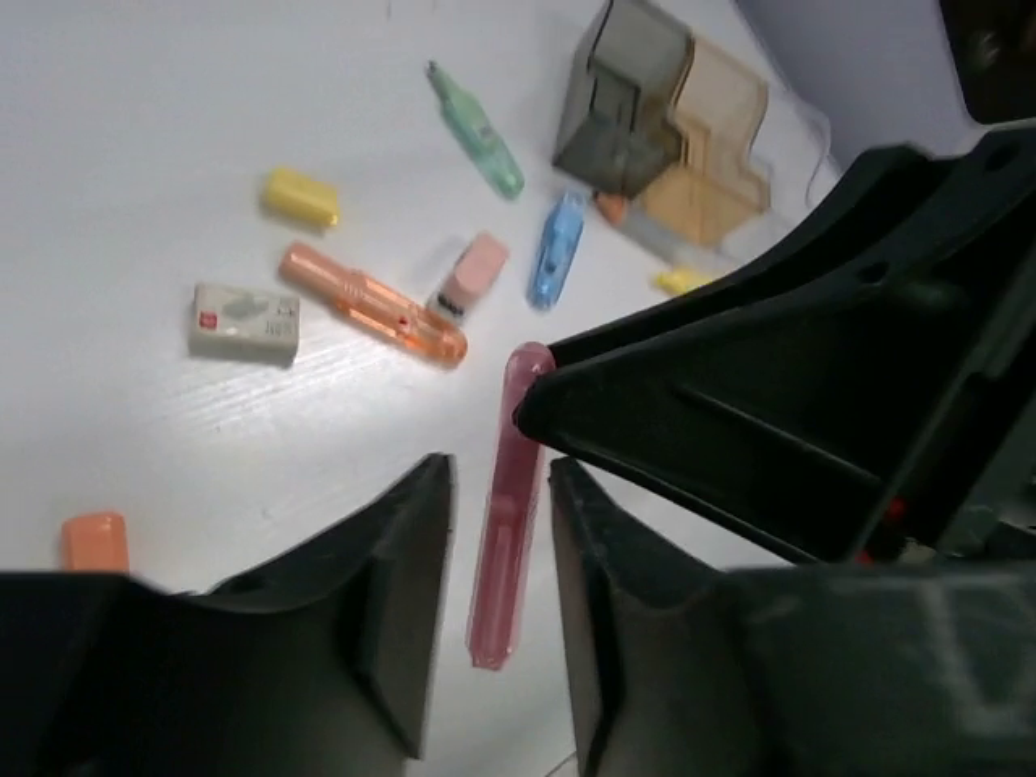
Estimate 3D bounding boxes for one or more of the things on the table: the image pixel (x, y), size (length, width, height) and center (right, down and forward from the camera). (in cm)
1. white rectangular block: [229, 322], [5.0, 3.4, 1.6], [-14.4, -3.3, 33.5] cm
2. yellow block: [287, 191], [4.2, 2.2, 1.8], [-12.7, -11.0, 37.5] cm
3. pink block: [479, 266], [5.4, 2.5, 3.9], [-3.0, -6.9, 39.8] cm

